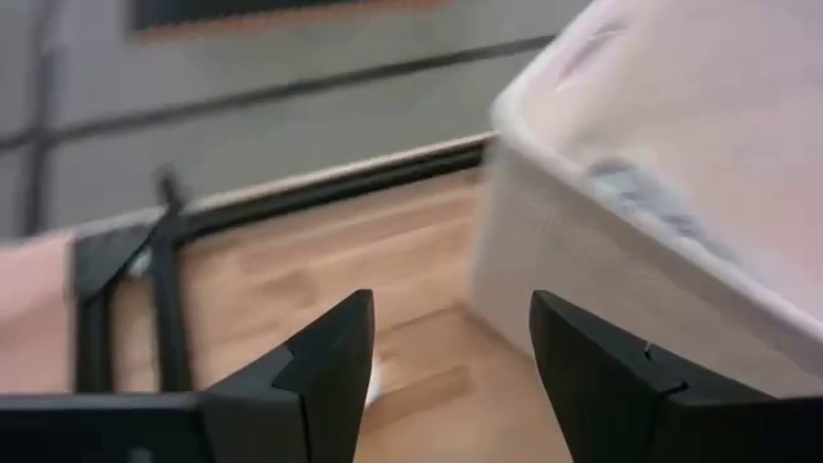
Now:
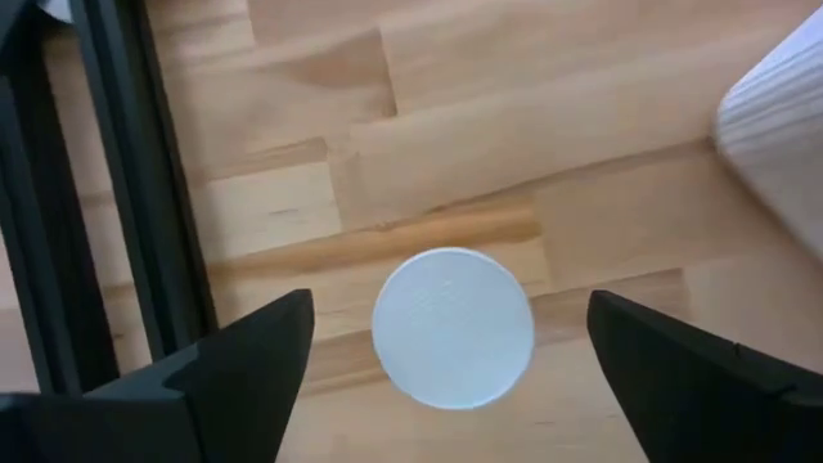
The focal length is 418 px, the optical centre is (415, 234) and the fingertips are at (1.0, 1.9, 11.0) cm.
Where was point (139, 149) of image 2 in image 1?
[171, 332]
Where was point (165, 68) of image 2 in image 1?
[189, 292]
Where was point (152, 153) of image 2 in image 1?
[179, 334]
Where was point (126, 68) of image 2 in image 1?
[171, 292]
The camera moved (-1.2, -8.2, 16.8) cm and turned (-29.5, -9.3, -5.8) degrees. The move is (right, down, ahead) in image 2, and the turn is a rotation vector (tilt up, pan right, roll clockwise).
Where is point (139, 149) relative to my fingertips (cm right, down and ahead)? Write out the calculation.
Match in image 1: (171, 332)
Lens distortion: small
Corrected for the turn = (171, 332) rotated by (29.5, 9.3, 5.8) degrees = (253, 91)
Parallax in x = 253 - 139 = 114 px
Pixels from centre = 253 - 415 = -162 px
Depth = (focal length * move right - pixels from centre * move ahead) / parallax = (418 * (-1.2) - (-162) * 16.8) / 114 = (-501.6 - (-2721.6)) / 114 = 2220 / 114 = 19.5 cm
Right of the camera = (x - centre x) * depth / focal length = (139 - 415) * 19.5 / 418 = -12.9 cm
Down from the camera = (y - centre y) * depth / focal length = (149 - 234) * 19.5 / 418 = -4.0 cm
From the fingertips = (right, down, depth) - fingertips = (-12.9, -4.0, 19.5) - (1.0, 1.9, 11.0) = (-13.9, -5.9, 8.5) cm
Between the fingers? no
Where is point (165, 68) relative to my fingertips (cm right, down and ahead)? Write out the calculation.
Match in image 1: (189, 292)
Lens distortion: small
Corrected for the turn = (189, 292) rotated by (29.5, 9.3, 5.8) degrees = (264, 51)
Parallax in x = 264 - 165 = 99 px
Pixels from centre = 264 - 415 = -151 px
Depth = (focal length * move right - pixels from centre * move ahead) / parallax = (418 * (-1.2) - (-151) * 16.8) / 99 = (-501.6 - (-2536.8)) / 99 = 2035.2 / 99 = 20.6 cm
Right of the camera ≈ -12.5 cm
Down from the camera ≈ -8.3 cm
From the fingertips = (right, down, depth) - fingertips = (-12.5, -8.3, 20.6) - (1.0, 1.9, 11.0) = (-13.5, -10.2, 9.6) cm
Between the fingers? no
